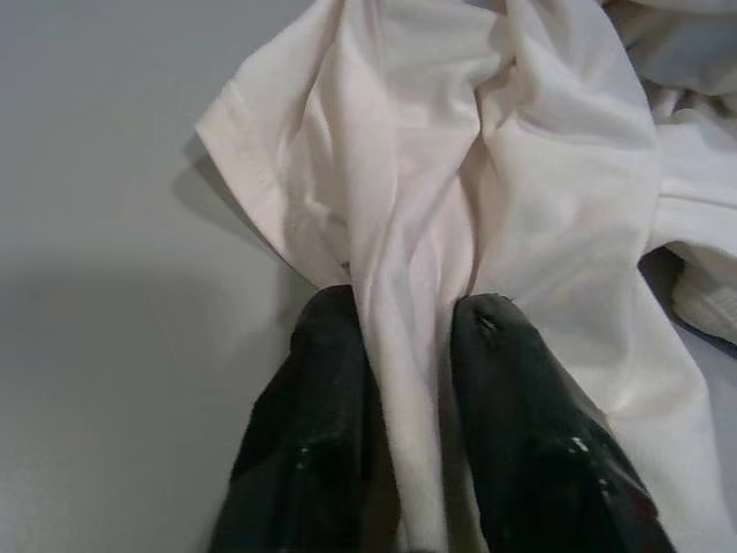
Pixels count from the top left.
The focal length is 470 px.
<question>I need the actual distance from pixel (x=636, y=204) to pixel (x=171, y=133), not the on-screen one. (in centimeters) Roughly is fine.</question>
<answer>11</answer>
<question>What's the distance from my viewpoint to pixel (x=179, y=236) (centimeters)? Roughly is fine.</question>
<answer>10</answer>
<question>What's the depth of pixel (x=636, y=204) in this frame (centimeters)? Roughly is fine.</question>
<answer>10</answer>
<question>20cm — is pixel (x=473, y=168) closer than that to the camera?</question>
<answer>yes</answer>
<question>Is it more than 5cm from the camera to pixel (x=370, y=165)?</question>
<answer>yes</answer>
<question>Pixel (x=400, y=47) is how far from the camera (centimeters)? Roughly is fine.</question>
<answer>11</answer>
